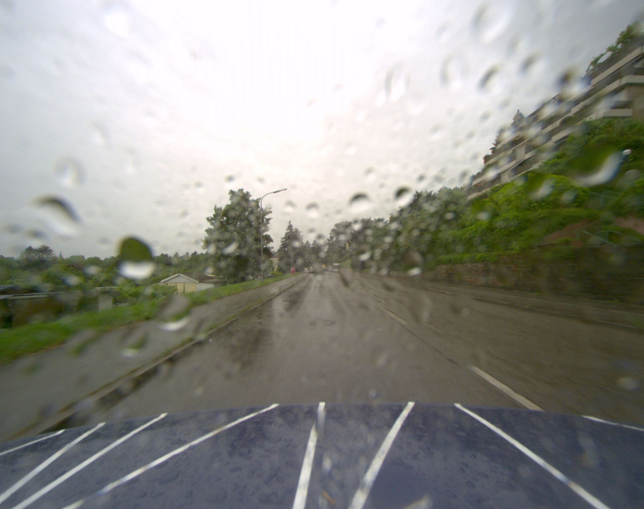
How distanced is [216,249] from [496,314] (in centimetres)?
3143

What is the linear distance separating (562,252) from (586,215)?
4.08 metres

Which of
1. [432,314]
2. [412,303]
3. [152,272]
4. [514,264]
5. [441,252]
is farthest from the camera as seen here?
[152,272]

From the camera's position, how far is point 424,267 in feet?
80.0

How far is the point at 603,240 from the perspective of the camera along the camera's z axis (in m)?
11.0

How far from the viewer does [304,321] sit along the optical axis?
7.95 m

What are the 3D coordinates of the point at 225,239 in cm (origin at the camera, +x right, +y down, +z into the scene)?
(-1162, -170, 3200)

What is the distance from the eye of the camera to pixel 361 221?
68936mm

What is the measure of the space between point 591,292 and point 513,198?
9.24 metres

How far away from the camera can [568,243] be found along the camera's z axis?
35.7ft

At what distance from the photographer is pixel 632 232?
10.2 m

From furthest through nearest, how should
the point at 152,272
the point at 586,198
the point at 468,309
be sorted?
the point at 152,272, the point at 586,198, the point at 468,309

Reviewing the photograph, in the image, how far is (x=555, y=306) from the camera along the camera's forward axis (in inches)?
342

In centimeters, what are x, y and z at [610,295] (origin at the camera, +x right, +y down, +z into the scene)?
(948, 137, 857)

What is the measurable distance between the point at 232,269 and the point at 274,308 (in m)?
25.6

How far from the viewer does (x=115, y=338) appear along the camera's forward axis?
20.1 feet

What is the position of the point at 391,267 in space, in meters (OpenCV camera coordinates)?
(9.29, 1.88, 35.32)

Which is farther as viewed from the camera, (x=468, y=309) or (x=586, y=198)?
(x=586, y=198)

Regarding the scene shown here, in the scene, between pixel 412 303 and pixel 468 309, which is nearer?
pixel 468 309

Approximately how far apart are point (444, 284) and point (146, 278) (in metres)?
27.4

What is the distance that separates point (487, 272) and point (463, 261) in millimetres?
2494

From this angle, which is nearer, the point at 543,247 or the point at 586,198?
the point at 543,247

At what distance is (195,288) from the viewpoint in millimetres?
30711
